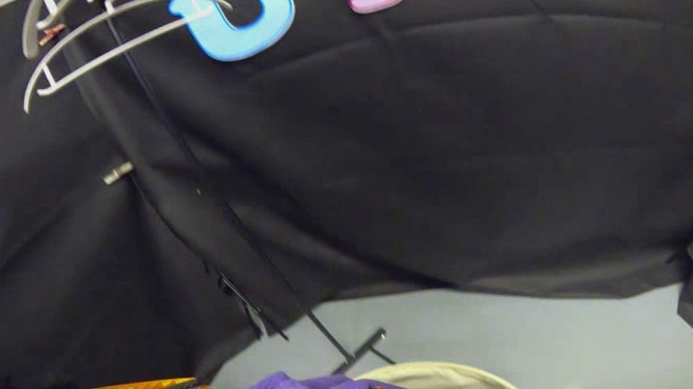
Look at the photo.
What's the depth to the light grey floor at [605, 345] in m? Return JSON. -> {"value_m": 0.693}
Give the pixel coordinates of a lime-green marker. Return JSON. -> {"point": null}
